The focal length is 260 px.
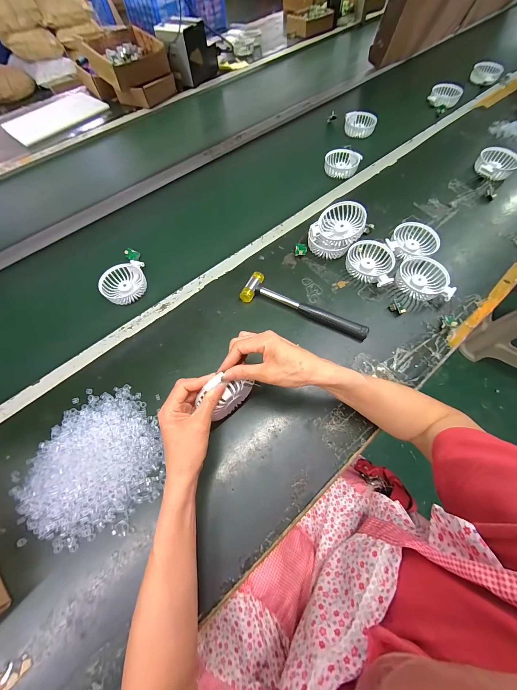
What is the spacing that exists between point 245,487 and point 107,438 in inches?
8.32

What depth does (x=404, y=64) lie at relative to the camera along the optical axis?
102.3cm

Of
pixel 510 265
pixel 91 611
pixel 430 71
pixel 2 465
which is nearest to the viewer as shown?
pixel 91 611

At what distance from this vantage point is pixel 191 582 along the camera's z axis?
289 millimetres

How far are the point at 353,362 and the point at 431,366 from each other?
0.130m

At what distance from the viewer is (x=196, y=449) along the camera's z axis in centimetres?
30.4

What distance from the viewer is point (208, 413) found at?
0.318 metres

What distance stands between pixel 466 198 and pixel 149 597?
3.071 feet

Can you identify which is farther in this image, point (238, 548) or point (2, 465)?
point (2, 465)

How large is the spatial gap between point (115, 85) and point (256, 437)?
3.977 ft

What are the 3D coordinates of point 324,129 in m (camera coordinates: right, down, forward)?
(0.217, -0.703, 0.845)

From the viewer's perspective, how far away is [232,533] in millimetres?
347

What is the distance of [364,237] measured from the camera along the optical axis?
0.582m

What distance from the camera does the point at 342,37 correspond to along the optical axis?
3.981 feet

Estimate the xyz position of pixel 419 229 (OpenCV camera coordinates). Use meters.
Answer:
(0.346, -0.248, 0.553)

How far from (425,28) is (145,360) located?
1475 millimetres

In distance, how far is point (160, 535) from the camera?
28.0cm

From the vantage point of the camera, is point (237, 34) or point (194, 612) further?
point (237, 34)

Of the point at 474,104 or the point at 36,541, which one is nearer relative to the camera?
the point at 36,541

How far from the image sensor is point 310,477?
0.373 meters

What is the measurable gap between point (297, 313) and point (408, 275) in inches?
9.20

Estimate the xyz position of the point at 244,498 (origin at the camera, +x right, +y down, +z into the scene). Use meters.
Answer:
(-0.020, 0.217, 0.365)

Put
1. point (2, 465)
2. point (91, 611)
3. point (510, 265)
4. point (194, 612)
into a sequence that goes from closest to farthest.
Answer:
point (194, 612)
point (91, 611)
point (2, 465)
point (510, 265)
